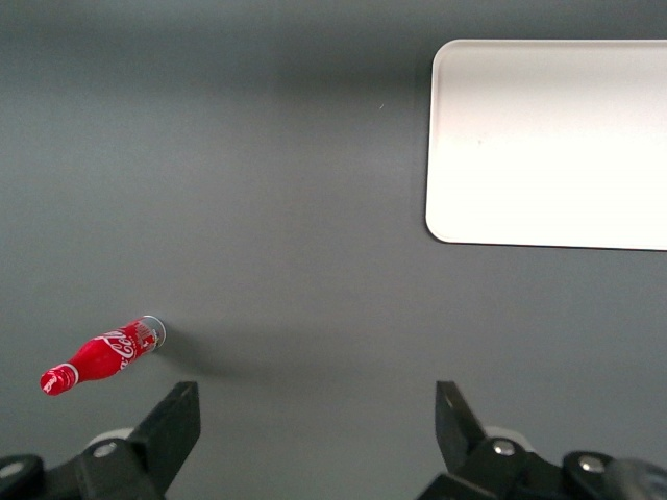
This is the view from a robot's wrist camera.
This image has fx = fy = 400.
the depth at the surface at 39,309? 60.2 cm
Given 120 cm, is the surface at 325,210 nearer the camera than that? yes
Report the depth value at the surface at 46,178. 58.2 cm
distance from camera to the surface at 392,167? 54.9 cm
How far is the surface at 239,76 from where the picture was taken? 55.1 cm
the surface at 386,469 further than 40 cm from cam yes
